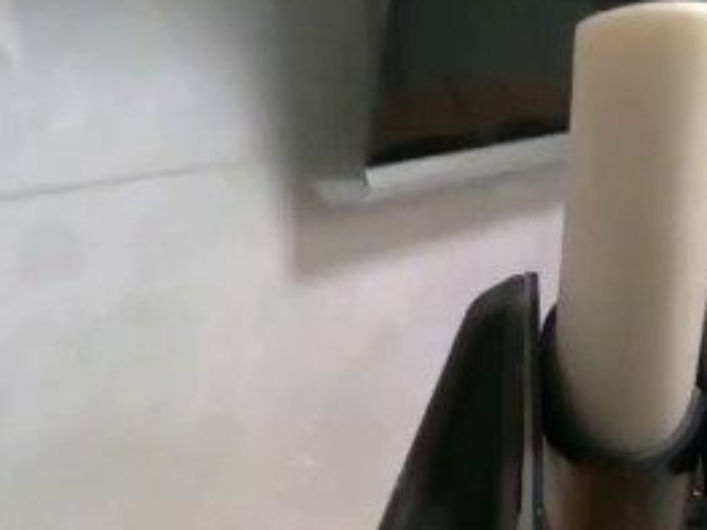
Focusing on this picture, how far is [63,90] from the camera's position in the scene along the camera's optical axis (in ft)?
2.10

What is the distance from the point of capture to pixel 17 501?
2.103 feet

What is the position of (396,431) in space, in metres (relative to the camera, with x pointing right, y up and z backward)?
(0.044, -0.169, -0.892)

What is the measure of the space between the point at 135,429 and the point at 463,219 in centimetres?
40.0

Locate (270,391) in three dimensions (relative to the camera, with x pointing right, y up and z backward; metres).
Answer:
(-0.068, -0.110, -0.781)

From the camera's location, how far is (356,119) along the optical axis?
2.489ft

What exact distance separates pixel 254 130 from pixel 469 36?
18.9cm

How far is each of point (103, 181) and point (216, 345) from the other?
15.5 centimetres

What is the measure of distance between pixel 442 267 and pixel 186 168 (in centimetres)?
30.9

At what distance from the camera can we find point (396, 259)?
86.9 centimetres

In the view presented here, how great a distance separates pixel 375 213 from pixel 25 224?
11.98 inches

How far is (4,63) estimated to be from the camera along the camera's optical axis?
61.6 cm

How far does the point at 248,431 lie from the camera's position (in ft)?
2.52

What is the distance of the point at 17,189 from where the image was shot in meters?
0.63

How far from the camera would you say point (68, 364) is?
0.66 metres

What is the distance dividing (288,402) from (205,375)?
92 millimetres

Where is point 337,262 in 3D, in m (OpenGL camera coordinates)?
(-0.011, 0.001, -0.820)

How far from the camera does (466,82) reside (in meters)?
0.70
